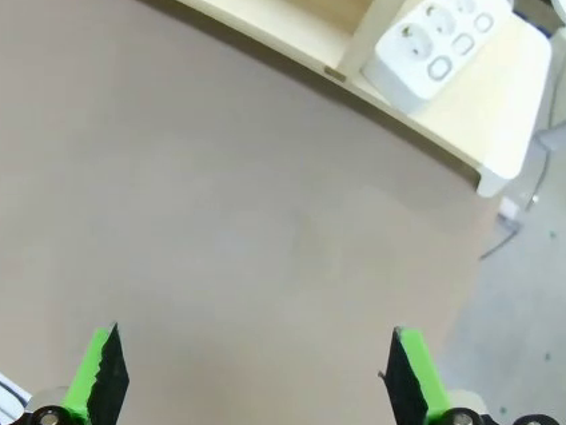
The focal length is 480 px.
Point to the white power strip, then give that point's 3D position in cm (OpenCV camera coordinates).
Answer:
[437,42], at (14.4, -15.5, 41.2)

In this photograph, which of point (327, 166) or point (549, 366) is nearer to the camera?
point (327, 166)

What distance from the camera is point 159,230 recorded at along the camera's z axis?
43.7cm

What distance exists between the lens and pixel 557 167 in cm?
160.3

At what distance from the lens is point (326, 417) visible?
1.423 ft

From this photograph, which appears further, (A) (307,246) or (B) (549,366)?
(B) (549,366)

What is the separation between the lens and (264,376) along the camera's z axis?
1.414 ft

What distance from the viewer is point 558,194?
5.197 ft

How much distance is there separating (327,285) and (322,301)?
0.02 metres

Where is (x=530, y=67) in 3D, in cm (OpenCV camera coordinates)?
(27.8, -15.7, 47.3)

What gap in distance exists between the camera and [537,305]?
149.7 cm

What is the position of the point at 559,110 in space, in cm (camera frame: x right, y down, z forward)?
(110.9, -39.5, 168.0)

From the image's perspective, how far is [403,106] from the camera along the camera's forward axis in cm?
42.3

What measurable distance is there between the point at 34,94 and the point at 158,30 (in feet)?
0.48

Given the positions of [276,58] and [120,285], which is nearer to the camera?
[120,285]

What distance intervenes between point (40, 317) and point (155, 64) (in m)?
0.27

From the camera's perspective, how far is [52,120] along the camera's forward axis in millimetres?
436

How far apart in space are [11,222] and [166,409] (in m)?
0.23
